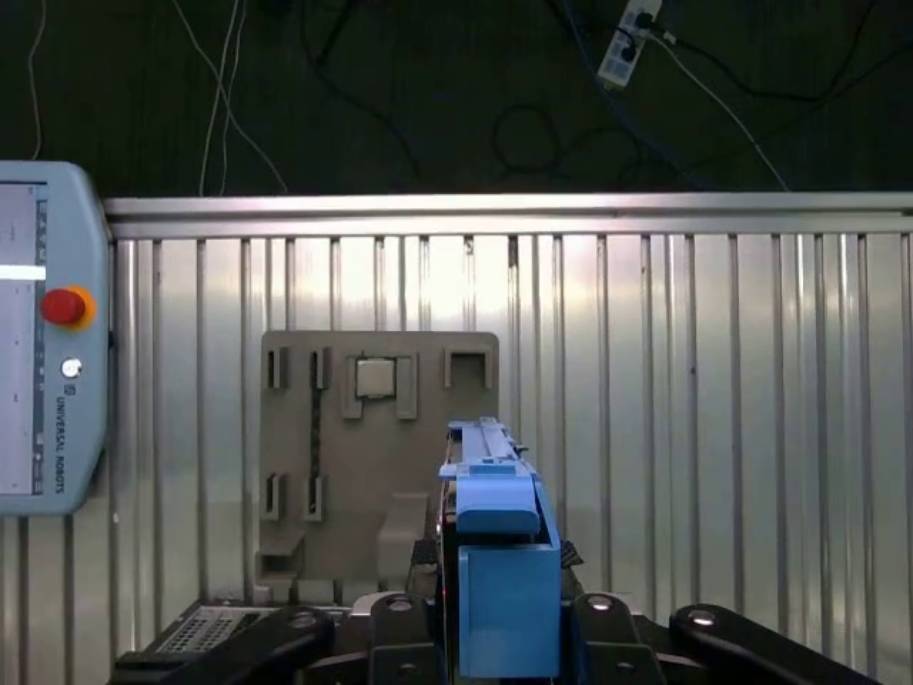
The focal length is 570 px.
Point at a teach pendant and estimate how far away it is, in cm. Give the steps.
Position in the image: (43, 344)
Edge pixels: (56, 161), (56, 514)
Size in pixels = 514 - 161 = 353 px
Actual size ≈ 29.4 cm
Depth = focal length · actual size / size in pixels = 570 · 29.4 / 353 = 47.5 cm
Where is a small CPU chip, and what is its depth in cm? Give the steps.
Position in the image: (374, 377)
Edge pixels: (375, 358), (375, 398)
Size in pixels = 398 - 358 = 40 px
Actual size ≈ 3.4 cm
Depth = focal length · actual size / size in pixels = 570 · 3.4 / 40 = 48.5 cm
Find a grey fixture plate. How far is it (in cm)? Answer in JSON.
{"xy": [378, 457], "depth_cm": 49.4}
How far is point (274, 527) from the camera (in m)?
0.49
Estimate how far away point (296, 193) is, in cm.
134.5
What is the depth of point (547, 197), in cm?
50.9
